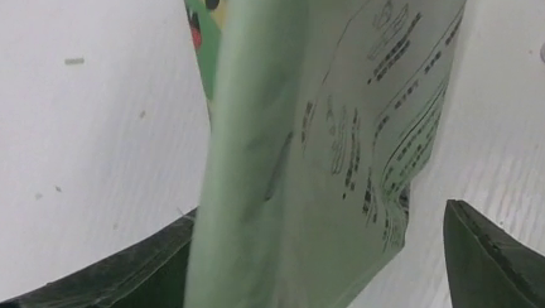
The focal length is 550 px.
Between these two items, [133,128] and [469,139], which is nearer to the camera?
[469,139]

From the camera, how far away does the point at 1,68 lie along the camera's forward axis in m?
0.35

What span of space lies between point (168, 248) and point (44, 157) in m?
0.26

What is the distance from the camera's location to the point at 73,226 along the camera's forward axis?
339mm

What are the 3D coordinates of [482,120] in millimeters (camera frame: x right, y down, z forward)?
(122, -19, 303)

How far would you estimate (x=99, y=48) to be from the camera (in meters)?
0.34

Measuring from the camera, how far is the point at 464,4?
30.6 centimetres

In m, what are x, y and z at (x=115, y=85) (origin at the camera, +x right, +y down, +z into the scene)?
(-0.090, -0.041, 0.338)

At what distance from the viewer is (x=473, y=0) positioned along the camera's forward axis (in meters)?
0.31

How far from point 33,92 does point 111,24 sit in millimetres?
61

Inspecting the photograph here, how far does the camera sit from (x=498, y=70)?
0.30 meters

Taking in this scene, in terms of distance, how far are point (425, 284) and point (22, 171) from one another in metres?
0.24

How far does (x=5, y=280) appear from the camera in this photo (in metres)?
0.34

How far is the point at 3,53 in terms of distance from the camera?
1.148ft

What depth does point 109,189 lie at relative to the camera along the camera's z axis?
1.103 feet

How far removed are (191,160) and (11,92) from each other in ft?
0.38

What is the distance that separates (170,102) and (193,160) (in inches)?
1.44

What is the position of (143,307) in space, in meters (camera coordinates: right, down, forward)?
(-0.020, 0.024, 0.090)

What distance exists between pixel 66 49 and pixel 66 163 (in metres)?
0.07
